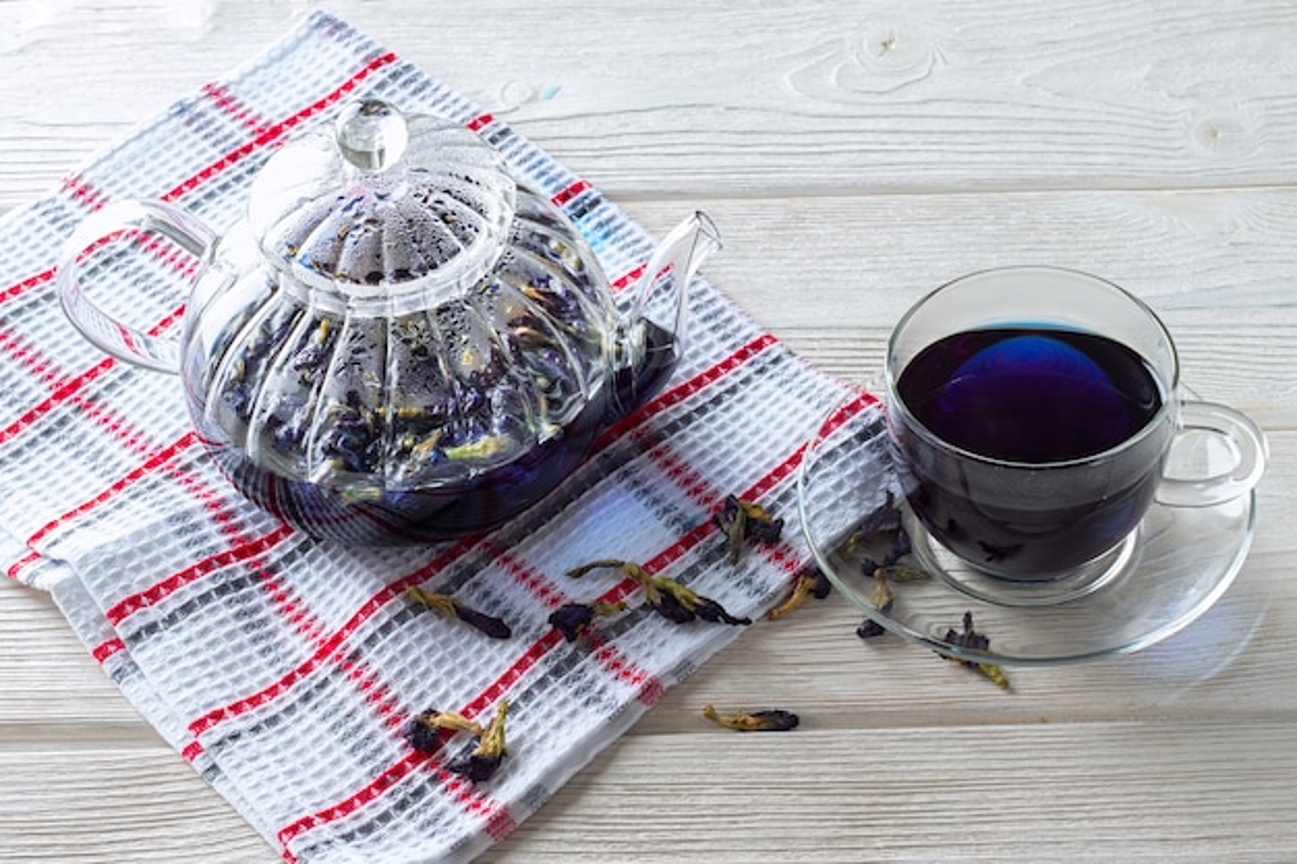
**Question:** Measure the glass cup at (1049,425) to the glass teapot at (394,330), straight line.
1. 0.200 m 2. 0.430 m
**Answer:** 1. 0.200 m

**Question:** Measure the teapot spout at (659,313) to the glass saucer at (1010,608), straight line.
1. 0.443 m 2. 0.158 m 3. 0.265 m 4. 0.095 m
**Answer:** 2. 0.158 m

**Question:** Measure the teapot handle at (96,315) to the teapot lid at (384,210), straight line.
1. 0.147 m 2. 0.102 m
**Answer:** 2. 0.102 m

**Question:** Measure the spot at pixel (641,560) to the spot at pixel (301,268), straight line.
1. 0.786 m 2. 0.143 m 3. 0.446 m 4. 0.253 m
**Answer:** 2. 0.143 m

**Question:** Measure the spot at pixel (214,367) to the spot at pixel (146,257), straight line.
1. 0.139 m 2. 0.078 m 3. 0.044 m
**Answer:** 1. 0.139 m

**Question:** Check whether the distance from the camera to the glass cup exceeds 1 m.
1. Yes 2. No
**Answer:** 2. No

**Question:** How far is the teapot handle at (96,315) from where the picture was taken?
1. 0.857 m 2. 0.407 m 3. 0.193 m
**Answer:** 1. 0.857 m

